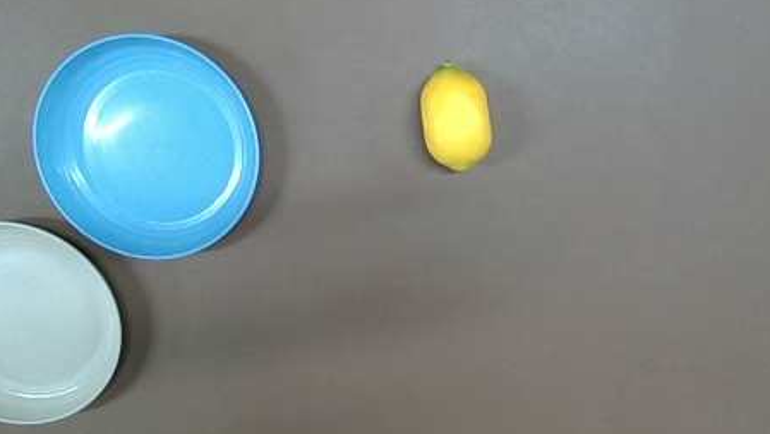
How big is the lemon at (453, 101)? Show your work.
Actual size: about 9.4 cm
Edges: (448, 62), (462, 170)
Size in pixels = sqrt((462 - 448)^2 + (170 - 62)^2) = 109 px
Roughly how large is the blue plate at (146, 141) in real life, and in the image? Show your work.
Actual size: about 19.8 cm
Edges: (145, 35), (145, 258)
Size in pixels = 258 - 35 = 223 px
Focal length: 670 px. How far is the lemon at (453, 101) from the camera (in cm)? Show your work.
Depth = focal length * actual size / size in pixels = 670 * 9.4 / 109 = 57.8 cm
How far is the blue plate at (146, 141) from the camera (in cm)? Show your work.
Depth = focal length * actual size / size in pixels = 670 * 19.8 / 223 = 59.5 cm
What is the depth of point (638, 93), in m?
0.60
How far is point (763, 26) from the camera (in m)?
0.59
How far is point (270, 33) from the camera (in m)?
0.59
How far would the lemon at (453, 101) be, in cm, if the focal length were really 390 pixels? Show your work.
Depth = focal length * actual size / size in pixels = 390 * 9.4 / 109 = 33.6 cm
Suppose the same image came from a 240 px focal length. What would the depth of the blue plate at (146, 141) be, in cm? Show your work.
Depth = focal length * actual size / size in pixels = 240 * 19.8 / 223 = 21.3 cm
